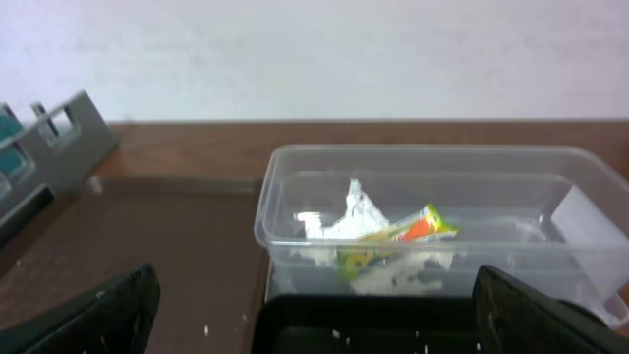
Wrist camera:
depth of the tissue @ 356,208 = 35.8 cm.
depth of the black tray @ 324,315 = 27.4 cm.
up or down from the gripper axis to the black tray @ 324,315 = Down.
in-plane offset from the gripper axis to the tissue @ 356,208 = Right 4.8 cm; down 11.1 cm.
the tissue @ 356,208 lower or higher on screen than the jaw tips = Higher.
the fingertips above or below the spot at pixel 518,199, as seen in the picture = Below.
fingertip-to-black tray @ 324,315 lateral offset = Right 1.0 cm.
